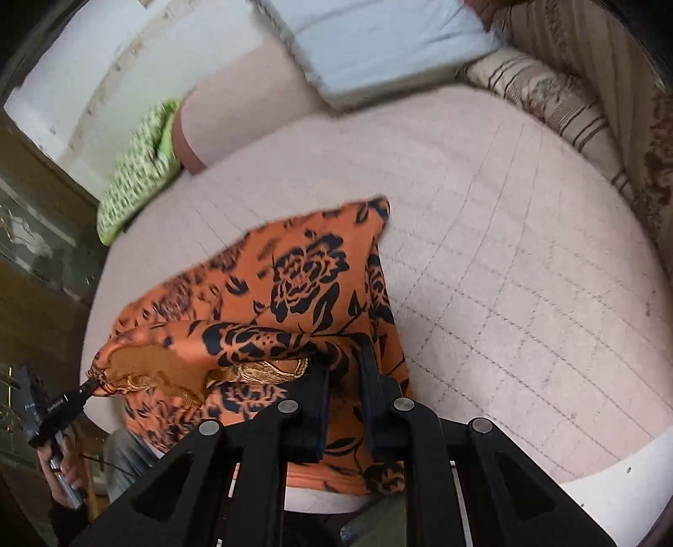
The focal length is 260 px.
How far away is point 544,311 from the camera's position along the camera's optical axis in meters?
0.172

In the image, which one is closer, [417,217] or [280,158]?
[417,217]

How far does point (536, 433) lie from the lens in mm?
138

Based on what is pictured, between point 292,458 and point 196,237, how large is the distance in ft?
1.565

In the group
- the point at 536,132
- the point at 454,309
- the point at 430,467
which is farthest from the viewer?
the point at 536,132

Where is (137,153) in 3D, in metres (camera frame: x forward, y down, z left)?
(0.547, -0.419, 0.638)

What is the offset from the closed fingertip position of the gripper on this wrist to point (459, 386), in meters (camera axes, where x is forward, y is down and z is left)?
(0.051, 0.043, -0.094)

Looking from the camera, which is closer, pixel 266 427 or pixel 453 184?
pixel 266 427

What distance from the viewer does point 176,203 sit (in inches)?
22.56

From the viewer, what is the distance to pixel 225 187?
481mm

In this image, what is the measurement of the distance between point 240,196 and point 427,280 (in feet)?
1.210

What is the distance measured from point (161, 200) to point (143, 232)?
4.69 inches

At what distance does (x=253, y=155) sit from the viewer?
1.643ft

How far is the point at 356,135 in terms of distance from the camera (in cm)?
38.2

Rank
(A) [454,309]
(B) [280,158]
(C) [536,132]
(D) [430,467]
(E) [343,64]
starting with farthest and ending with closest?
(B) [280,158], (E) [343,64], (C) [536,132], (A) [454,309], (D) [430,467]

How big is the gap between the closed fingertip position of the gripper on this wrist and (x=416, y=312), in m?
0.115

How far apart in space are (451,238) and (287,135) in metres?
0.431

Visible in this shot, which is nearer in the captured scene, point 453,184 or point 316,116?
point 453,184

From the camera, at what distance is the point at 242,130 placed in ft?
1.840

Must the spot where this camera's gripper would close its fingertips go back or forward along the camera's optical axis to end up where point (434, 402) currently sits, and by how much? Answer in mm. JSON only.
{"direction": "forward", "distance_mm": 54}

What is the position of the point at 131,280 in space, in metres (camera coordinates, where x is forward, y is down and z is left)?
(0.509, -0.014, 0.540)

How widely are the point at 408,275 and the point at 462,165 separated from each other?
17.0 cm

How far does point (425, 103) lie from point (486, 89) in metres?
0.133

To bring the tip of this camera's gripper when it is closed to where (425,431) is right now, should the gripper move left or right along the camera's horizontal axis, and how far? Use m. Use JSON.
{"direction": "right", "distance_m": 0.023}

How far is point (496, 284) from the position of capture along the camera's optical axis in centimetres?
20.0

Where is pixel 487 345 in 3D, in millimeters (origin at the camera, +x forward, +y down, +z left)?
(183, 48, -121)

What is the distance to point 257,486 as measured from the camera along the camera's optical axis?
43mm
